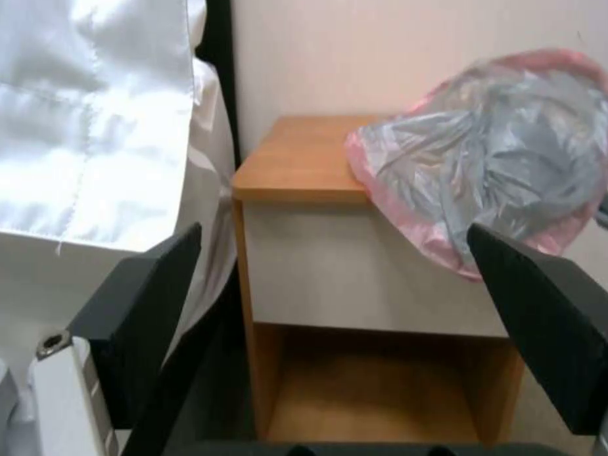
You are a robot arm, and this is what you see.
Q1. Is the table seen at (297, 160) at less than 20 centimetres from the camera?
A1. no

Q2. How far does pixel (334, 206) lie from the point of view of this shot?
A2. 39.1 centimetres

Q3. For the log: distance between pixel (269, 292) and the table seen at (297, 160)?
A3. 14.5 centimetres

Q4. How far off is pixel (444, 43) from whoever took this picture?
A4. 61.0 centimetres

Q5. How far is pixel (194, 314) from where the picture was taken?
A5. 43.6 centimetres

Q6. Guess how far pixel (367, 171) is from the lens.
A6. 36.3 centimetres

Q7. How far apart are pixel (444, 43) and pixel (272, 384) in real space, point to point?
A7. 58.6 centimetres

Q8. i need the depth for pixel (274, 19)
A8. 64.6 centimetres

